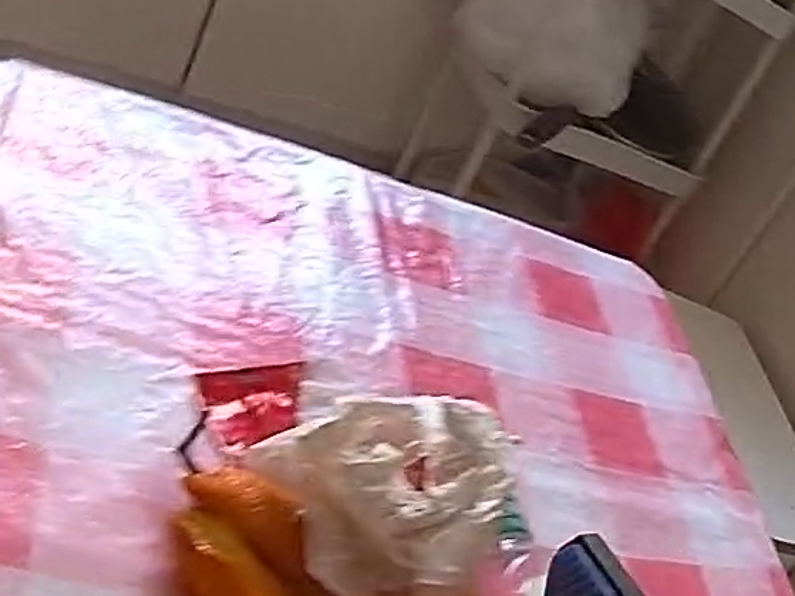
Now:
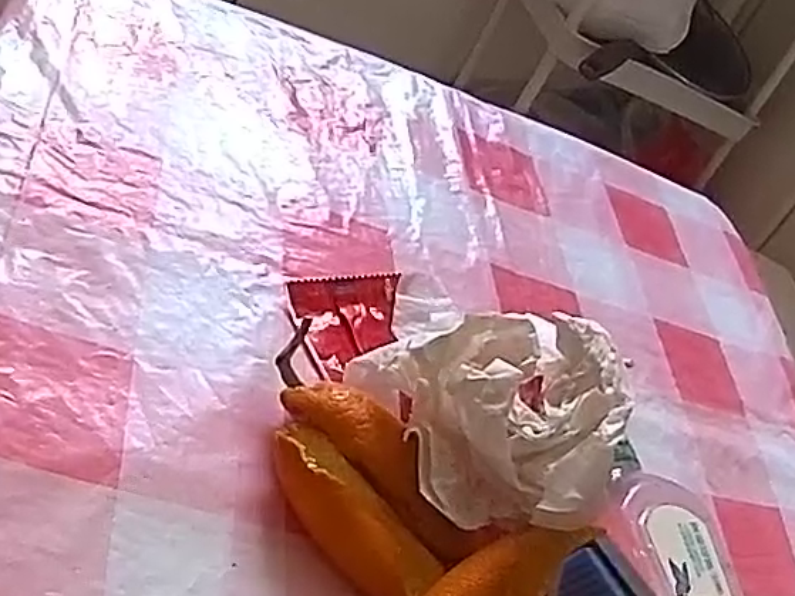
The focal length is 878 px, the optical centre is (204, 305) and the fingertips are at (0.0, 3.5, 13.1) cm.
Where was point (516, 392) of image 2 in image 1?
[400, 473]
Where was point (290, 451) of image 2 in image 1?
[184, 534]
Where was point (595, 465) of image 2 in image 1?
[471, 541]
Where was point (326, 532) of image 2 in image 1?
out of view
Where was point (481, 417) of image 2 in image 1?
[362, 498]
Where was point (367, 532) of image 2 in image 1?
out of view
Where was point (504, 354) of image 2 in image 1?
[389, 438]
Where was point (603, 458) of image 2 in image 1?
[480, 533]
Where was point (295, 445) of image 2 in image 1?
[188, 529]
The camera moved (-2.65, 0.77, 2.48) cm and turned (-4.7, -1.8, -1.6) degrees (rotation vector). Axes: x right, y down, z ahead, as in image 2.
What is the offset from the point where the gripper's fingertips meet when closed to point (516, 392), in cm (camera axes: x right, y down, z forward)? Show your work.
Same point in image 1: (400, 473)
Lens distortion: too large to triangulate
Depth by eye ≈ 27.0 cm
Right of the camera ≈ 10.1 cm
Down from the camera ≈ 2.8 cm
From the fingertips = (right, down, depth) - fingertips = (10.1, 2.8, 27.0) - (0.0, 3.5, 13.1) = (10.1, -0.7, 13.9) cm
Between the fingers? no
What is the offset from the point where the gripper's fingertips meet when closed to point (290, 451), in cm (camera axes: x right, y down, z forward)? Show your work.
Same point in image 1: (184, 534)
Lens distortion: small
Without the rotation = (184, 534) rotated by (4.7, 1.8, 1.6) degrees = (206, 458)
Shift in x = 206 - 290 = -84 px
Pixels from centre = 206 - 204 = 2 px
Depth = (focal length · move right - pixels from centre · move ahead) / shift = (878 · (-2.65) - 2 · 2.48) / (-84) = (-2326.7 - 4.96) / (-84) = -2331.66 / (-84) = 27.8 cm
Right of the camera = (x - centre x) · depth / focal length = (290 - 204) · 27.8 / 878 = 2.7 cm
Down from the camera = (y - centre y) · depth / focal length = (451 - 305) · 27.8 / 878 = 4.6 cm
From the fingertips = (right, down, depth) - fingertips = (2.7, 4.6, 27.8) - (0.0, 3.5, 13.1) = (2.7, 1.1, 14.7) cm
Between the fingers? no
